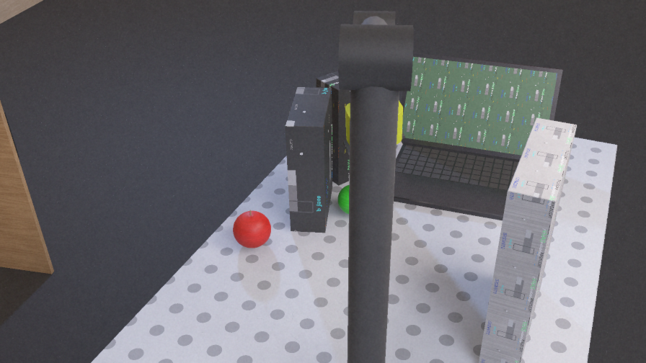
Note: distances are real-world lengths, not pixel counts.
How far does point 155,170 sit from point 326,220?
158.9 centimetres

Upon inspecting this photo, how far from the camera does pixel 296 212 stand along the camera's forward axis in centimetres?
116.3

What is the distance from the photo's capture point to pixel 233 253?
3.733 ft

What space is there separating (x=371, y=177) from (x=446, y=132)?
86.0 centimetres

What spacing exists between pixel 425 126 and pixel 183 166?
146.9 centimetres

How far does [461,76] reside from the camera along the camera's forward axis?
1.39 meters

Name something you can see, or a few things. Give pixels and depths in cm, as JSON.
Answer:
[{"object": "box", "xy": [525, 240], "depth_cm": 78.3}, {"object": "laptop", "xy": [468, 131], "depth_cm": 139.0}]

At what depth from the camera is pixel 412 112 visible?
4.671 feet

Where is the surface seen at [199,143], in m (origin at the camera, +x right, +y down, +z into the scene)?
(-0.531, -0.163, 2.811)

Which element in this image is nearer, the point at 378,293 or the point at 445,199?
the point at 378,293

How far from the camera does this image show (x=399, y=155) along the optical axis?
1384mm

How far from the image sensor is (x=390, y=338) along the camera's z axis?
96.9 cm

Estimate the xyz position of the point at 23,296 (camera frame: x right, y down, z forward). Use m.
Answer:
(-0.929, 0.357, 2.030)

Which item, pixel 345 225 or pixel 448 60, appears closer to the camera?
pixel 345 225

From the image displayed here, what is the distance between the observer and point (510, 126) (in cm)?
136.5

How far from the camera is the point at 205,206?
7.940 ft

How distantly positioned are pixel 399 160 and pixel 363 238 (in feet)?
2.52
